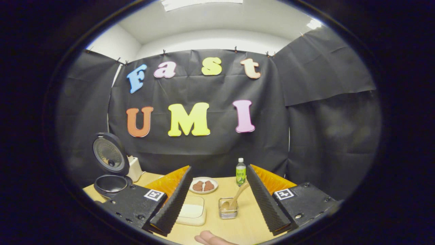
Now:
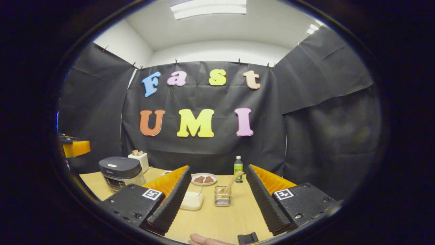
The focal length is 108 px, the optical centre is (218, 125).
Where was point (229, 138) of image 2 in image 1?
[228, 135]
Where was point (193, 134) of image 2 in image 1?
[186, 132]
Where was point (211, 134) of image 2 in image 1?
[207, 132]
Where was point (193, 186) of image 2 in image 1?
[192, 195]
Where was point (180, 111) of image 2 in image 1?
[170, 107]
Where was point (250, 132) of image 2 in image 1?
[252, 128]
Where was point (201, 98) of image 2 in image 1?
[193, 90]
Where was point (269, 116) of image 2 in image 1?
[271, 109]
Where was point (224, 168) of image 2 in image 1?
[224, 169]
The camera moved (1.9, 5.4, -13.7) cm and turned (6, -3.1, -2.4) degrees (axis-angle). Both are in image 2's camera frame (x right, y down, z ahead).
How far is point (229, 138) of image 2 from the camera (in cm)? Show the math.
Match in image 1: (228, 135)
Lens distortion: small
With the camera's turn undone = (228, 135) rotated by (-6, 3.1, 2.4) degrees = (233, 147)
Disparity in y = 147 − 138 = 9 px, too small to triangulate
Estimated depth ≈ 100.4 cm
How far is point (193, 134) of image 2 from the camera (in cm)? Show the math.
Match in image 1: (186, 132)
Lens distortion: small
With the camera's turn undone = (186, 132) rotated by (-6, 3.1, 2.4) degrees = (191, 142)
Disparity in y = 142 − 134 = 8 px, too small to triangulate
Estimated depth ≈ 101.5 cm
